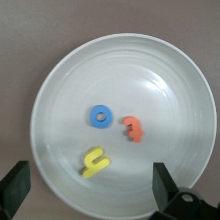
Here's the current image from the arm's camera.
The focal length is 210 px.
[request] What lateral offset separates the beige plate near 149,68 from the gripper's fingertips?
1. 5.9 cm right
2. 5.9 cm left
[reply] 1.
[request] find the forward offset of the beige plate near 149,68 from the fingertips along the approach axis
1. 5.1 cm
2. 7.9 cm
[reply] 2.
